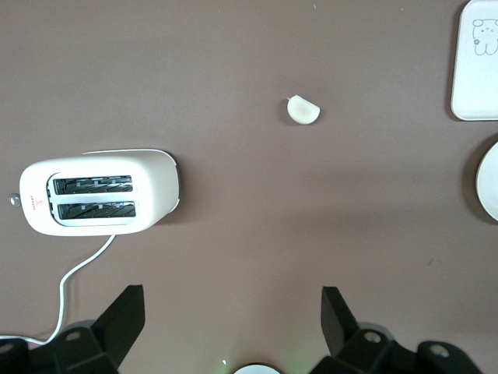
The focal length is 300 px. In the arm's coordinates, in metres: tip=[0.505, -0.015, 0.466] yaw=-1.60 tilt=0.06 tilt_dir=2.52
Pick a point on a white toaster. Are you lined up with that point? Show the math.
White toaster: at (103, 192)
Going straight down, the gripper lands at: (254, 189)
Error right in the image ≈ -0.245 m
Error up in the image ≈ 0.018 m
Image right, in the arm's axes = (cos(yaw), sin(yaw)) = (cos(-1.60), sin(-1.60)) = (-0.029, -1.000)
Image up, in the arm's axes = (-sin(yaw), cos(yaw)) = (1.000, -0.029)
Move = error right × image right + error up × image up = -0.245 × (-0.029, -1.000) + 0.018 × (1.000, -0.029) = (0.025, 0.244) m
Target = tip + move = (0.505, -0.015) + (0.025, 0.244) = (0.530, 0.229) m
Distance to move = √(0.025² + 0.244²) = 0.245 m
Lined up (within 0.02 m)? 0.245 ≥ 0.02, so no
